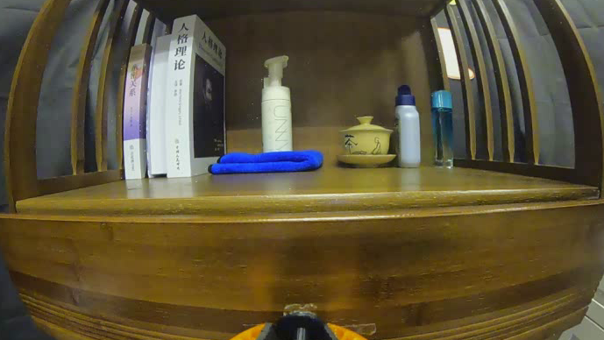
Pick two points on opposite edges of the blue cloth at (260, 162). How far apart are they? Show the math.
Actual size ≈ 14.5 cm
Endpoints: (212, 164), (322, 160)
Size in pixels = √((322 − 212)² + (164 − 160)²) = 110 px
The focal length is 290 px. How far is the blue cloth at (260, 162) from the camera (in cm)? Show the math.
Distance = focal length × actual size ÷ size in pixels = 290 × 14.5 ÷ 110 = 38.2 cm
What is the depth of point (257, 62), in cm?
46.9
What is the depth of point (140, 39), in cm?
34.3
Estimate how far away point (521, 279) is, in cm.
16.0
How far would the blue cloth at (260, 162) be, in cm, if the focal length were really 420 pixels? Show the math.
Distance = focal length × actual size ÷ size in pixels = 420 × 14.5 ÷ 110 = 55.4 cm
